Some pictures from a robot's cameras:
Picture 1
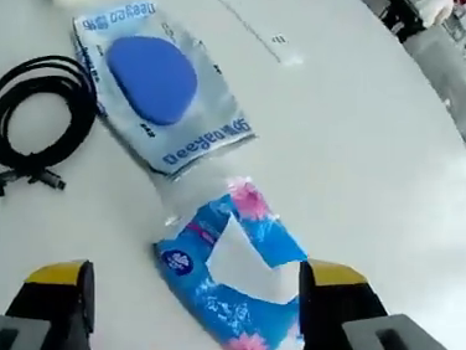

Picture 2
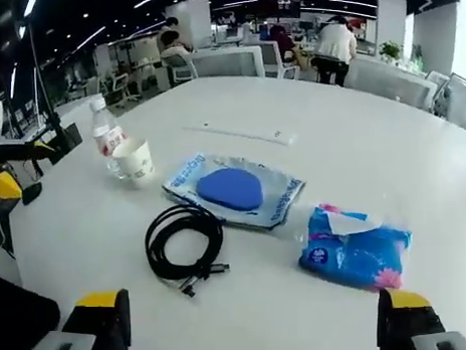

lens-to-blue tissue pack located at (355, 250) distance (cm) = 20.7
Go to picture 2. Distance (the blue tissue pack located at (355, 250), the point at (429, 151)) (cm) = 46.0
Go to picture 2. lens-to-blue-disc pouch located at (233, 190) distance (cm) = 33.4
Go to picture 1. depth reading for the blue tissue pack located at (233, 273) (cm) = 14.5
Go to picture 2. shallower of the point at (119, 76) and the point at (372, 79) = point at (372, 79)
